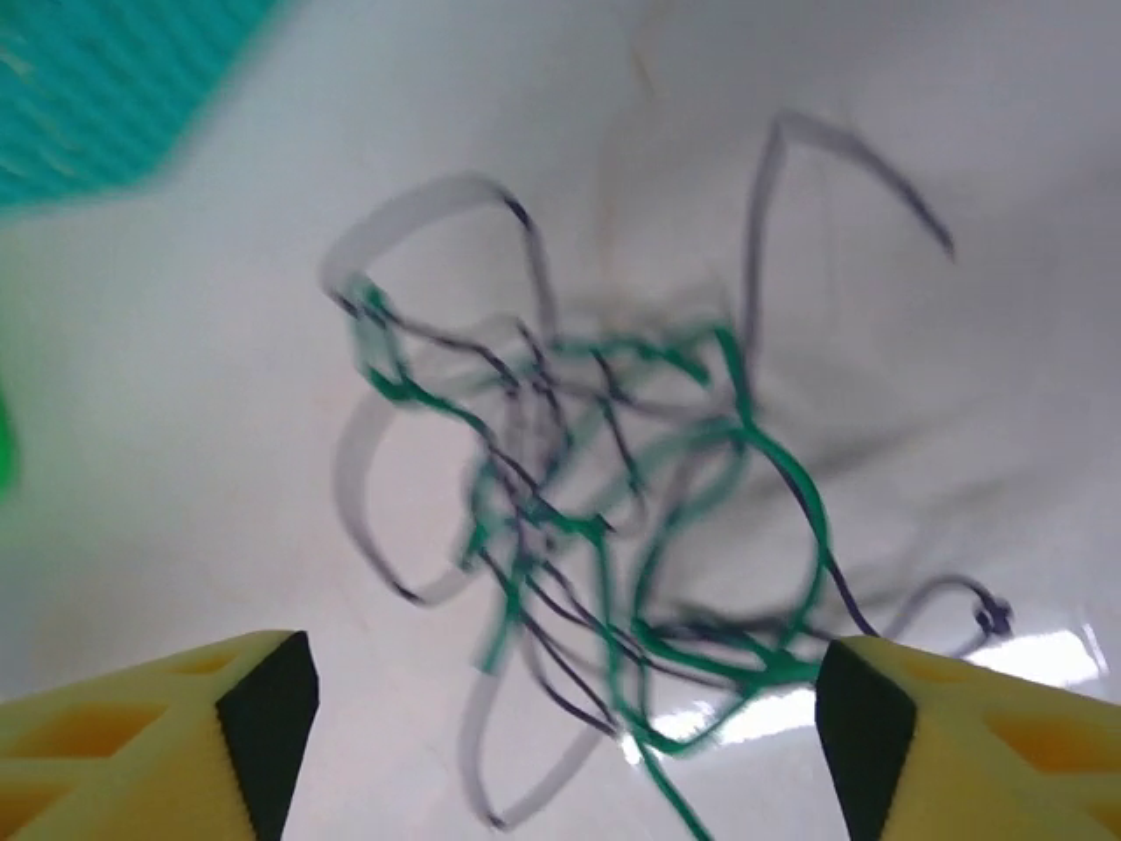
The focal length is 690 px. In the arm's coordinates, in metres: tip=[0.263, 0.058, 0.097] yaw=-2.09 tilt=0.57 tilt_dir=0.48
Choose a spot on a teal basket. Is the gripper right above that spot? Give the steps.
Teal basket: pixel (107, 79)
Going straight down, the gripper lands at: (730, 509)
Gap right in the image ≈ -0.153 m
Gap up in the image ≈ 0.106 m
Image right, in the arm's axes = (cos(yaw), sin(yaw)) = (cos(-2.09), sin(-2.09)) = (-0.496, -0.868)
Image up, in the arm's axes = (-sin(yaw), cos(yaw)) = (0.868, -0.496)
Move = gap right × image right + gap up × image up = -0.153 × (-0.496, -0.868) + 0.106 × (0.868, -0.496) = (0.168, 0.080) m
Target = tip + move = (0.263, 0.058) + (0.168, 0.080) = (0.431, 0.138) m
Length of the move = √(0.168² + 0.080²) = 0.186 m
Lined up (within 0.02 m)? 0.186 ≥ 0.02, so no
